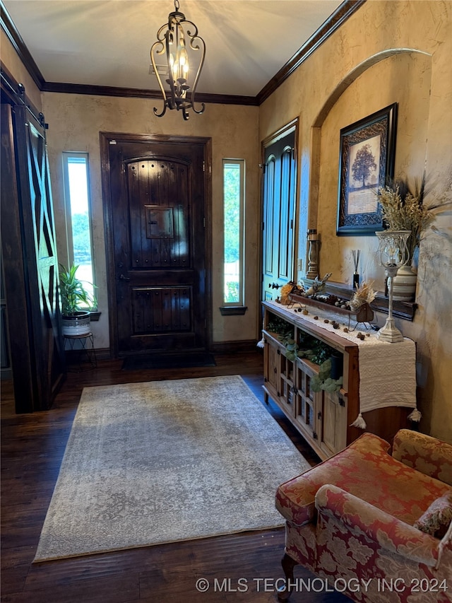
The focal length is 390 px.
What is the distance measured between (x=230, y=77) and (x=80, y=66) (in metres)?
1.44

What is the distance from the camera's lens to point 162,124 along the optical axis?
4.39 metres

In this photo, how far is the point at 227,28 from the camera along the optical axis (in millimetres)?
2934

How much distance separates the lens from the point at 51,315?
3.61m

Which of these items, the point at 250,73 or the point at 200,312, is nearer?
the point at 250,73

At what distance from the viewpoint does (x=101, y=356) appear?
4.61 meters

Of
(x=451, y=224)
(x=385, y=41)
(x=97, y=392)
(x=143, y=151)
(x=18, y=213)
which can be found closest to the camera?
(x=451, y=224)

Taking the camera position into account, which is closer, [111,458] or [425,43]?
[425,43]

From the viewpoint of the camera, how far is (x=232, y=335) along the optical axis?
4.95 meters

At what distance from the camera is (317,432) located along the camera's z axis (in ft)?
8.01

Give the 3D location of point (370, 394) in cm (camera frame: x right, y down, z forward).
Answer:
(77, 49, 205)

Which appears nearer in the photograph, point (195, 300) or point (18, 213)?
point (18, 213)

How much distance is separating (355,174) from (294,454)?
6.51 feet

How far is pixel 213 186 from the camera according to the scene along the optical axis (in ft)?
15.1

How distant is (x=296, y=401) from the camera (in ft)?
9.05

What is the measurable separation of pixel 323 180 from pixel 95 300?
2849 millimetres

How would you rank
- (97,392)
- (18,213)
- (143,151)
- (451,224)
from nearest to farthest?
1. (451,224)
2. (18,213)
3. (97,392)
4. (143,151)

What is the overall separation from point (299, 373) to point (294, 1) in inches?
98.8

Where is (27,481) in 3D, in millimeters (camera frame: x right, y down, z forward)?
(-1195, 1082, 2324)

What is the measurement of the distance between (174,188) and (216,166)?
56 cm

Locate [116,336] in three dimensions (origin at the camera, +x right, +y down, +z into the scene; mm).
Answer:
(-1312, 422, 4621)

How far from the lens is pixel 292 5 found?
2.63 m

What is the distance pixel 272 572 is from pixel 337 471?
1.86 ft
